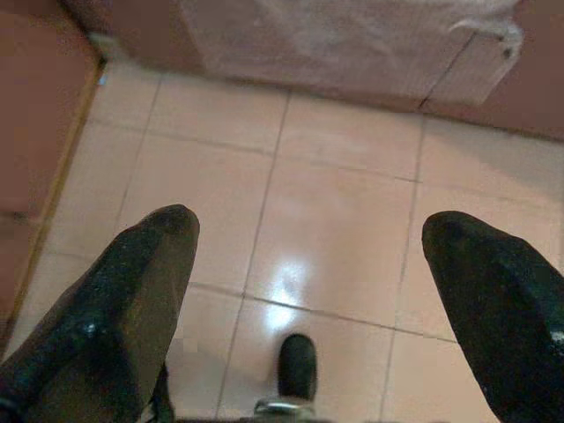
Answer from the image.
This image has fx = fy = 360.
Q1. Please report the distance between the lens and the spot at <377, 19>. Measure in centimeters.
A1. 48.2 cm.

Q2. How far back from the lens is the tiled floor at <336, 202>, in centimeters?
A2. 72.1 cm.

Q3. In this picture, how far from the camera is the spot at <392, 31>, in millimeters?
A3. 497 mm.

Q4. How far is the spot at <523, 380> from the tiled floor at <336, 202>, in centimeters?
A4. 66.3 cm.

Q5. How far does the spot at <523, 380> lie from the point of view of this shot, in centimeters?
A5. 6.3 cm.

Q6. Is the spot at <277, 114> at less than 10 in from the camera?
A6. No.

